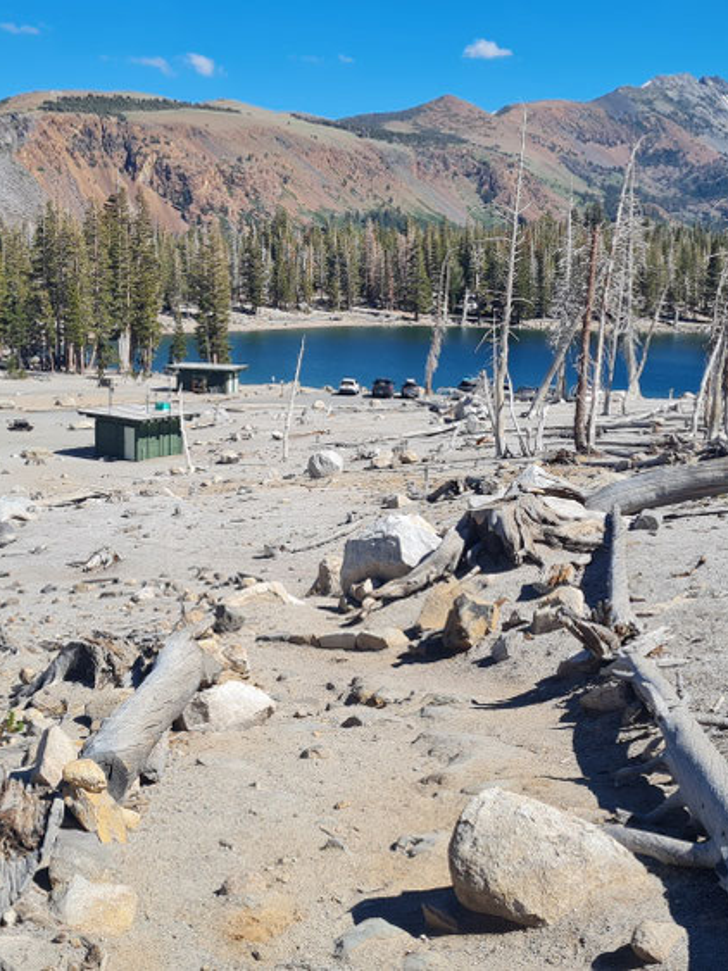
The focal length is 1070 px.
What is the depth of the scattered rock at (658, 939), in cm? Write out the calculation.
Edge pixels: (628, 942), (688, 942)
Physical span: about 31.3 cm
Span in pixels = 688 - 628 = 60 px
Distance = focal length * physical span / span in pixels = 1070 * 31.3 / 60 = 558.2 cm
